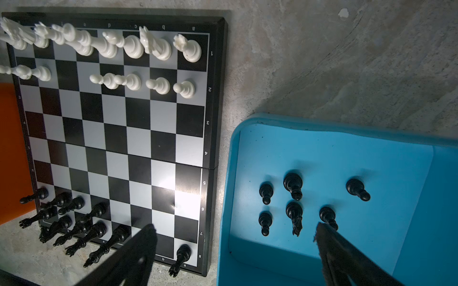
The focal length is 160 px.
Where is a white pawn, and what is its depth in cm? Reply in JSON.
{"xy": [159, 84], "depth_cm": 16.2}
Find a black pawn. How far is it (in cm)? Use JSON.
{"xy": [355, 186], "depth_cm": 16.0}
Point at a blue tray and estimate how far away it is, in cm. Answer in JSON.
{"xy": [401, 227], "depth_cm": 16.6}
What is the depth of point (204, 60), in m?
0.159
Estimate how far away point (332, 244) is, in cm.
7.9
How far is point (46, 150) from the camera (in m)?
0.220
